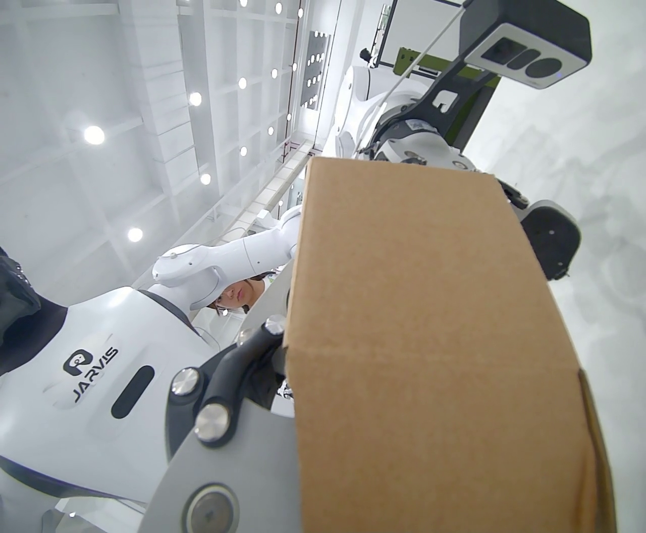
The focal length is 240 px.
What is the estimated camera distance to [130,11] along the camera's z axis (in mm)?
2909

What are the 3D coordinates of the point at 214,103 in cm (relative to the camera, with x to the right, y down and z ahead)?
(-201.3, -292.7, 459.5)

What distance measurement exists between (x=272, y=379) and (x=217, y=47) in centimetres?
594.0

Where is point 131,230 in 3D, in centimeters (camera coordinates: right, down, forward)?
(-335.5, -40.6, 421.8)

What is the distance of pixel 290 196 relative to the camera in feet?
21.843

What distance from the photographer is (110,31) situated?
9.560 ft

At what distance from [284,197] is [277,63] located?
10.588 ft

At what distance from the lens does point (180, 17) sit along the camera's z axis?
12.302 feet

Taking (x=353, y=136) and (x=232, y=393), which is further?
(x=353, y=136)

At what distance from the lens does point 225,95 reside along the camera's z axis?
188.47 inches

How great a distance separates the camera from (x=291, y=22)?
5437 mm

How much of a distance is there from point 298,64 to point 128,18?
13.710 ft

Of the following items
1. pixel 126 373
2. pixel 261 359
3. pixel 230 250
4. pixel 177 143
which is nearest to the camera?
pixel 261 359

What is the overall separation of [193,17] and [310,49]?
310.8 centimetres

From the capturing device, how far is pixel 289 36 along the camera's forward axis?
221.53 inches

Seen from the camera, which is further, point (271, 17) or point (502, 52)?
point (271, 17)

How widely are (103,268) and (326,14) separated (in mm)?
7167

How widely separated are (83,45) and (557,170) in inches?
188.42

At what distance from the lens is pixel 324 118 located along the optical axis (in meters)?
6.523

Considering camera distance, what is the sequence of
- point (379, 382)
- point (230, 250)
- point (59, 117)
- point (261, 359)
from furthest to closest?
1. point (59, 117)
2. point (230, 250)
3. point (261, 359)
4. point (379, 382)

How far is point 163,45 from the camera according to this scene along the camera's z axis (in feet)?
11.927

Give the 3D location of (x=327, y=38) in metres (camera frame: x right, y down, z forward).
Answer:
(0.249, -5.225, 5.614)
